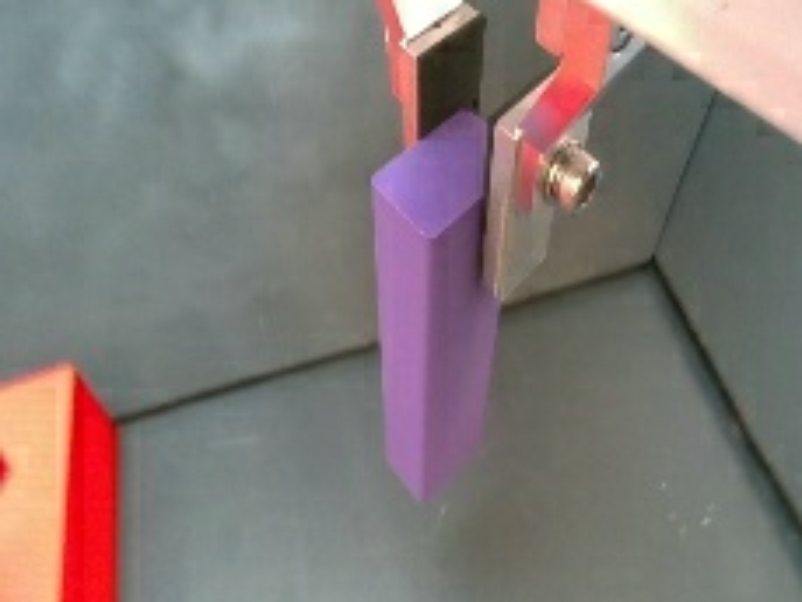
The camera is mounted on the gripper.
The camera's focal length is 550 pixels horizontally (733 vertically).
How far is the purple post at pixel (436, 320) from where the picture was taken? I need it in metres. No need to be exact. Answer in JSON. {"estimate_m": 0.15}
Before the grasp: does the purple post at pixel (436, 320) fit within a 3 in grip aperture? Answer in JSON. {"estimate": true}
